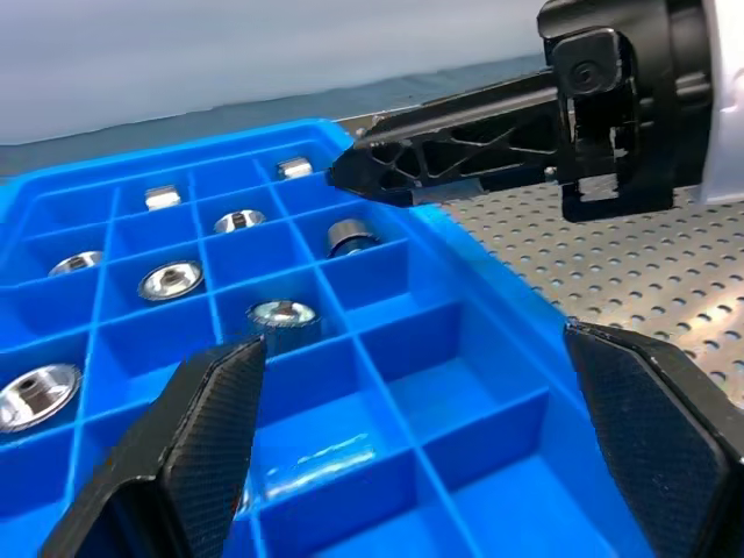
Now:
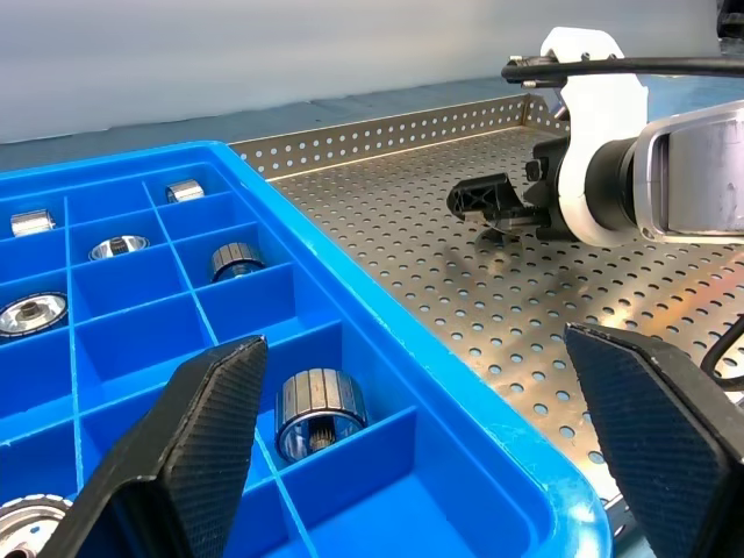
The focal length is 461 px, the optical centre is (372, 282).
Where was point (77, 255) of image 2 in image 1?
[204, 227]
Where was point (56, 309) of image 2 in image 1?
[191, 277]
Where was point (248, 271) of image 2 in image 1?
[362, 247]
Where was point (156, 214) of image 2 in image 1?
[270, 190]
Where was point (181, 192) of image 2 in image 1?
[291, 169]
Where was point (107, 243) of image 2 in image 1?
[229, 217]
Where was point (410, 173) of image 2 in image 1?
hidden
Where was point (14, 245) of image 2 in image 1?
[149, 218]
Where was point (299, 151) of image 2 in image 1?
hidden
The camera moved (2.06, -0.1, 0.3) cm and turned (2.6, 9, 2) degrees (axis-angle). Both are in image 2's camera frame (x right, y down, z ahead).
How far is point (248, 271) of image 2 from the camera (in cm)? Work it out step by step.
Match in image 1: (362, 247)
Lens distortion: small
Without the rotation = (362, 247) rotated by (-2.6, -9, -2) degrees = (288, 269)
Disparity in x = 288 - 248 = 40 px
Pixels from centre = 288 - 372 = -84 px
Depth = (focal length * move right - pixels from centre * move ahead) / disparity = (461 * 2.06 - (-84) * 0.3) / 40 = (949.66 - (-25.2)) / 40 = 974.86 / 40 = 24.4 cm
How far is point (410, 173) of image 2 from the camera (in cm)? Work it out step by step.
Match in image 1: hidden, so can't triangulate
Estimated depth ≈ 44.6 cm
